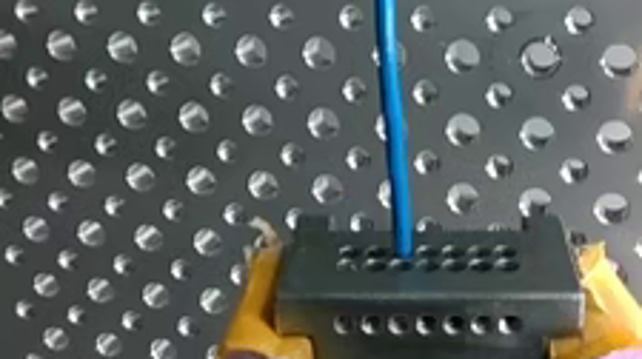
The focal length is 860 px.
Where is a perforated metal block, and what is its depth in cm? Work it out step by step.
Position in the image: (463, 306)
Opposite edges: (278, 292), (580, 292)
Apparent size = 580 - 278 = 302 px
True size: about 4.0 cm
Depth = focal length * true size / apparent size = 860 * 4.0 / 302 = 11.4 cm
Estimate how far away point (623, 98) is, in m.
0.218
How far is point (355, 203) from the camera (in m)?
0.246
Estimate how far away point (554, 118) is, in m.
0.224
